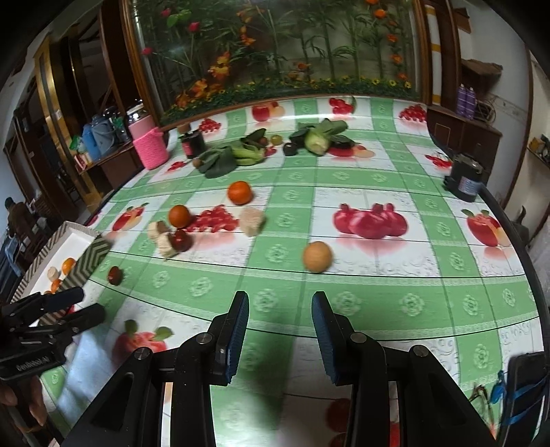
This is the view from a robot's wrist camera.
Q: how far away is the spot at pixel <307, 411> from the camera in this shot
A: 10.7 centimeters
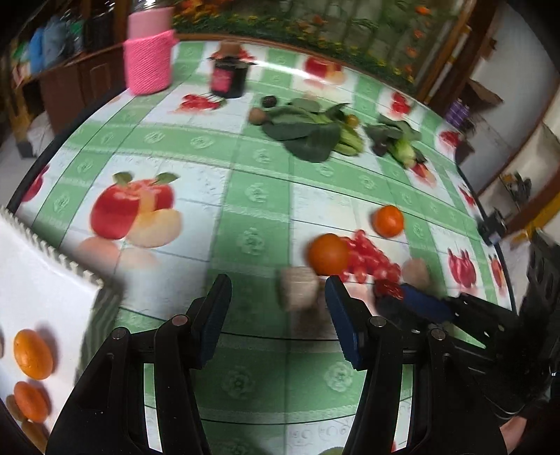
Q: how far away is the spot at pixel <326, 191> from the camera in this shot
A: 21.1 centimeters
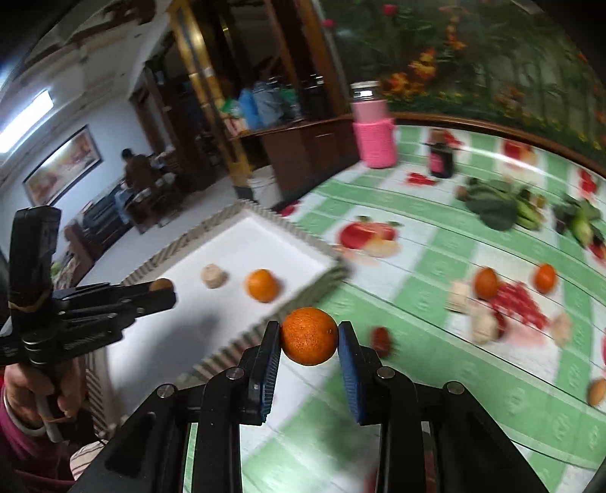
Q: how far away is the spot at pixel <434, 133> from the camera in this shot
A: 31.5 centimeters
